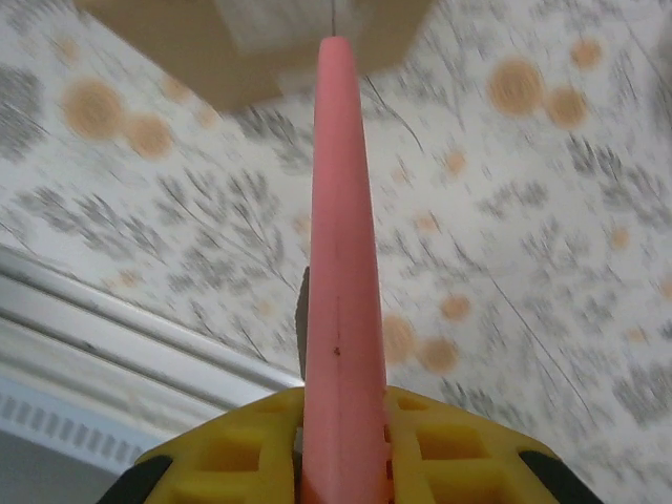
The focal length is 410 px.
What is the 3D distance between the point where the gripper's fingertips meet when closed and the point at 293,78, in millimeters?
207

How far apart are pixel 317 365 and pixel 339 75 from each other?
8.5cm

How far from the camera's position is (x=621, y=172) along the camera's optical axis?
299 millimetres

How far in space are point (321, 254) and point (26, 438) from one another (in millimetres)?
351

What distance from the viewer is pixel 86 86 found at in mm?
276

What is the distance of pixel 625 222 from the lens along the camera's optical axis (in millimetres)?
304

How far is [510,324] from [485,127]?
0.148 metres

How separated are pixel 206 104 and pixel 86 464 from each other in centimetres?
28.5

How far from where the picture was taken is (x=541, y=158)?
0.295m

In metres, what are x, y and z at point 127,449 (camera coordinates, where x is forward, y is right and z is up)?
(0.310, -0.162, -0.151)

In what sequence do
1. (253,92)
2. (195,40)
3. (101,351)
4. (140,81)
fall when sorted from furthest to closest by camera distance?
(101,351), (140,81), (253,92), (195,40)

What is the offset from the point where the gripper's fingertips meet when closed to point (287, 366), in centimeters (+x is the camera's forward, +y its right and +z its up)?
(21.3, -4.0, -5.1)

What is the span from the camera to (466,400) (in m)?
0.317

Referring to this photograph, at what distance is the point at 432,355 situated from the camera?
31.1cm

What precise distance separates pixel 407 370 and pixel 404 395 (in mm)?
237

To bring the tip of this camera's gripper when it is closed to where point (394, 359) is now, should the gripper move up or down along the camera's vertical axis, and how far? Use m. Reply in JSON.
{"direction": "down", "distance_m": 0.046}

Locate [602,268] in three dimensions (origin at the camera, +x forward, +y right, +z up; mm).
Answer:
(308, 199, -13)

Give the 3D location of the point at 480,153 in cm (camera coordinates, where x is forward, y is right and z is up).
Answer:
(29.3, 10.1, 7.0)

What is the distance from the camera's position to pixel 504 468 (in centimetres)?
6.2

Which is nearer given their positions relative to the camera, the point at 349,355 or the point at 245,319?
the point at 349,355

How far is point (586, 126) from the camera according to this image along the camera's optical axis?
0.964 feet

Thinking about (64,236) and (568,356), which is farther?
(568,356)

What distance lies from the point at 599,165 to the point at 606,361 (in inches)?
5.98

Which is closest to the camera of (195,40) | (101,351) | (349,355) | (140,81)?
(349,355)

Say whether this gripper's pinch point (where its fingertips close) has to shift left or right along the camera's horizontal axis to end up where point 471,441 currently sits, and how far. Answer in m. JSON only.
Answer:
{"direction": "right", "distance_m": 0.022}

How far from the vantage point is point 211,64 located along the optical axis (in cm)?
20.3

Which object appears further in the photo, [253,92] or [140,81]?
[140,81]
